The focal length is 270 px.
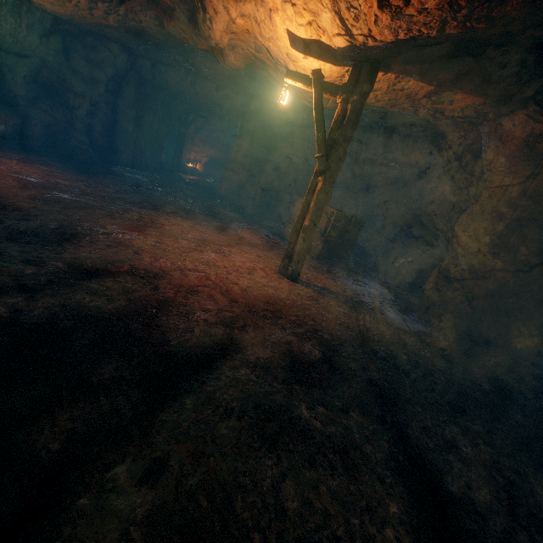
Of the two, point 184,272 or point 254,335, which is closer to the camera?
point 254,335

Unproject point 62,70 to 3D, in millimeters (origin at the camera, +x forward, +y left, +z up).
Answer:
(10898, 8395, 8055)

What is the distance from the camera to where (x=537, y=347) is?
6.66 m

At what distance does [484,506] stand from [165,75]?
680 inches

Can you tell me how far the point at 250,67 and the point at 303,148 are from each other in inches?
200

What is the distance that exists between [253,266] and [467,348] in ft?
16.5

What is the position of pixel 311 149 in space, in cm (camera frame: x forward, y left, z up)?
(1316, -195, 590)

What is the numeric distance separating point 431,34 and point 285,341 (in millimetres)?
5140

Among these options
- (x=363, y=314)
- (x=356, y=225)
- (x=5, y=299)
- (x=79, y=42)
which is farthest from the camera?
(x=79, y=42)

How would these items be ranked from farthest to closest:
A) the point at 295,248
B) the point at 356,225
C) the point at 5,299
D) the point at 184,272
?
the point at 356,225 → the point at 295,248 → the point at 184,272 → the point at 5,299

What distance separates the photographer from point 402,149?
10273mm

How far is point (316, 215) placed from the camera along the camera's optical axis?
20.1 feet

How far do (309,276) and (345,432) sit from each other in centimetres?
489

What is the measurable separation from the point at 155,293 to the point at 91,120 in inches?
543

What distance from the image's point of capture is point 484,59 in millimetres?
4500

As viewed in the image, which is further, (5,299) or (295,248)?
(295,248)

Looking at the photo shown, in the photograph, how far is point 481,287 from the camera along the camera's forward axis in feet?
21.1

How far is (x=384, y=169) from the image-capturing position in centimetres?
1161

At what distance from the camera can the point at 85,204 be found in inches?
254

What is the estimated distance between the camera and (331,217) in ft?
29.9

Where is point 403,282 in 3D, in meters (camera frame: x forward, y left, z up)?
(9.92, -4.82, -0.42)

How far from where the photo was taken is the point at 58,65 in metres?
10.8
